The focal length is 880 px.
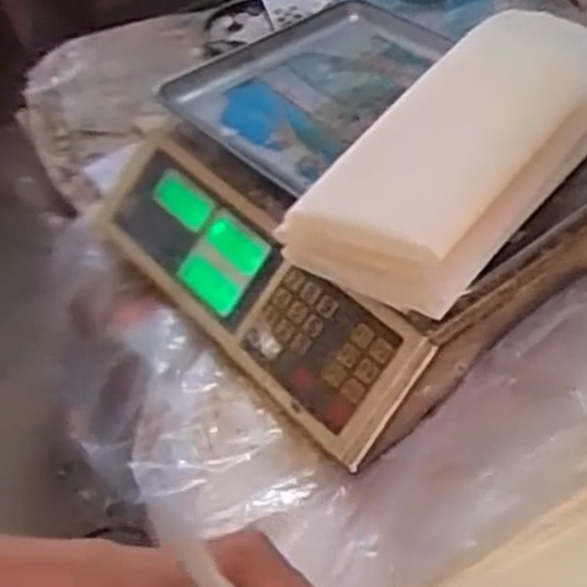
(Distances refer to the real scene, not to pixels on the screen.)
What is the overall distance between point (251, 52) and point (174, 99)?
0.08 m

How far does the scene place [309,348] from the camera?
0.59m

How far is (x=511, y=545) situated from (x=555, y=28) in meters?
0.34

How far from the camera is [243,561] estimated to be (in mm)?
429

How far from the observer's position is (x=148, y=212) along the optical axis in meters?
0.73

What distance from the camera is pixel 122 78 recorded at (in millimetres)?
973

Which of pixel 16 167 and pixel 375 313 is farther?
pixel 16 167

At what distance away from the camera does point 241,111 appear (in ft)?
2.34

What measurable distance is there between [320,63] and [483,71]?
0.683 feet

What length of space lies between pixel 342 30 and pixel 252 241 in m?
0.25

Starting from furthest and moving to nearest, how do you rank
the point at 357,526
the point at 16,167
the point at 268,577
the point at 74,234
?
the point at 16,167
the point at 74,234
the point at 357,526
the point at 268,577

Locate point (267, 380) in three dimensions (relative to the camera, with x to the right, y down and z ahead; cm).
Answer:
(-1.8, 6.0, 60.6)

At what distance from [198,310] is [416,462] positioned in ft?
0.65

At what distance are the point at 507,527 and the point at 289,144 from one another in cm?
31.3

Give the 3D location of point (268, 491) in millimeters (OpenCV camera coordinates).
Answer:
(-16, 126, 561)

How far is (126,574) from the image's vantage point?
1.409 ft

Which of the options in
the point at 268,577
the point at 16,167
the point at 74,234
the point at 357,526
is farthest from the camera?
the point at 16,167

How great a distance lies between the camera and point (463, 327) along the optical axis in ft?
1.81

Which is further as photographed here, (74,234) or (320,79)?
(74,234)

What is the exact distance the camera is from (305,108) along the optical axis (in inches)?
27.98

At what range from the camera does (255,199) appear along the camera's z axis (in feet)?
2.17

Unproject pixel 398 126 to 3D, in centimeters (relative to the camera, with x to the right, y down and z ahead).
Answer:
(6.8, -10.9, 57.4)

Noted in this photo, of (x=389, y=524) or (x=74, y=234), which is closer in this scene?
(x=389, y=524)
